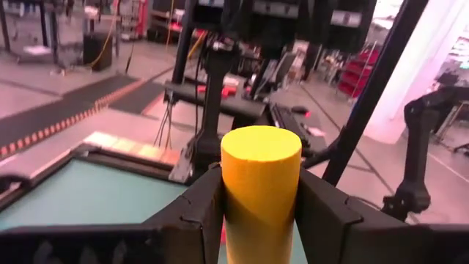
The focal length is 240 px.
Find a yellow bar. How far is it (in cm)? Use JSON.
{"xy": [261, 149], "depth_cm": 8.1}
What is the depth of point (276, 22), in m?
0.243
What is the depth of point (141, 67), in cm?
462.4
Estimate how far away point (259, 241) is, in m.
0.087
